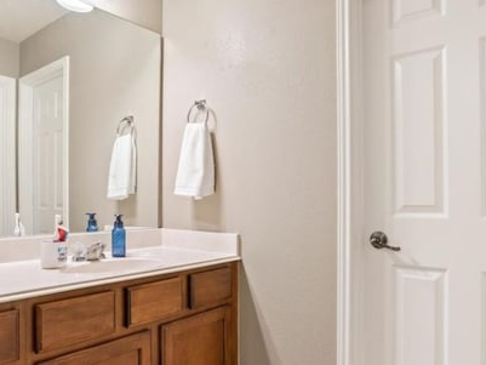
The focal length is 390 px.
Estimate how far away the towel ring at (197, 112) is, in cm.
206.5
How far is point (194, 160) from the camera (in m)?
1.956
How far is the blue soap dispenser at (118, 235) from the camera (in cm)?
191.5
